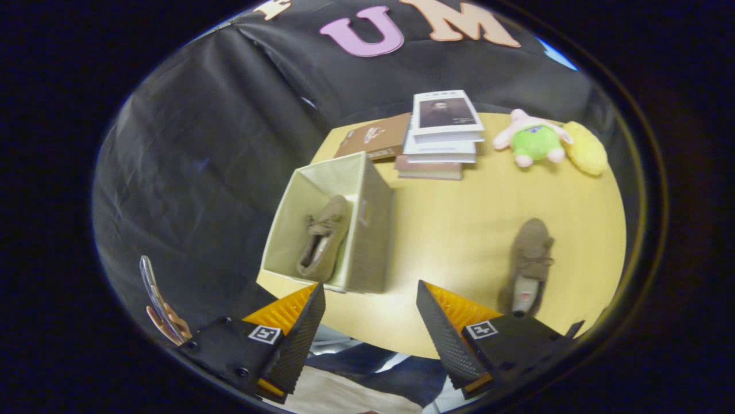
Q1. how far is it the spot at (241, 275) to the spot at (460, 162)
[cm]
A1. 95.9

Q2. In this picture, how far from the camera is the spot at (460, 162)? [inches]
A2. 15.4

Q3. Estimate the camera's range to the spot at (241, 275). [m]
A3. 0.661

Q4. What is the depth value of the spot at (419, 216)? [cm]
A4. 42.0

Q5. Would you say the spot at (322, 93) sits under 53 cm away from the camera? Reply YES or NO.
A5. NO

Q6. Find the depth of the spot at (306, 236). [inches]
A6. 17.0

